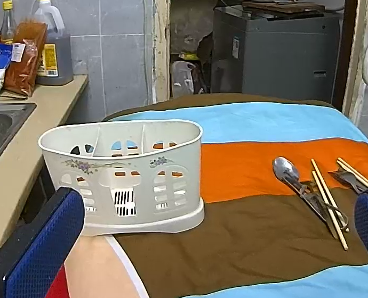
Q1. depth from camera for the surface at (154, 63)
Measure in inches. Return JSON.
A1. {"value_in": 38.1}

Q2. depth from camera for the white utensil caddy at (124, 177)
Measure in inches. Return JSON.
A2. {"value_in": 13.6}

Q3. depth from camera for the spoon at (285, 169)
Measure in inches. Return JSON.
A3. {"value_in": 19.6}

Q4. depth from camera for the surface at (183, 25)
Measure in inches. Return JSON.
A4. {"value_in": 83.8}

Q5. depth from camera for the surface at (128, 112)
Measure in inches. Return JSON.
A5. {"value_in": 27.6}

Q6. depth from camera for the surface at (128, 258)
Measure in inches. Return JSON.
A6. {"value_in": 14.2}

